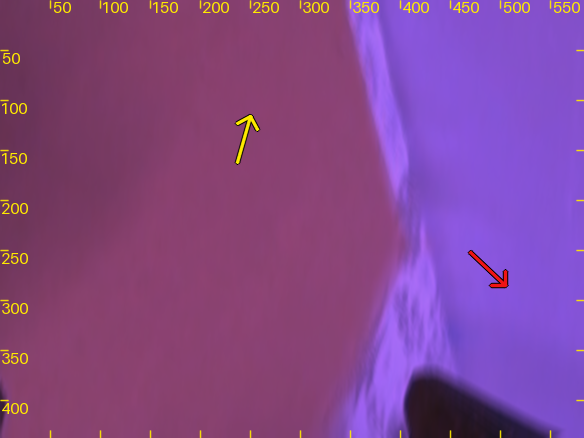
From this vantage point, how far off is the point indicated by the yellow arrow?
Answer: 9.3 in
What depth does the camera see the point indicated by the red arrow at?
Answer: 20.2 in
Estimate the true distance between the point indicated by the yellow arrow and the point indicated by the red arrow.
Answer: 13.0 in
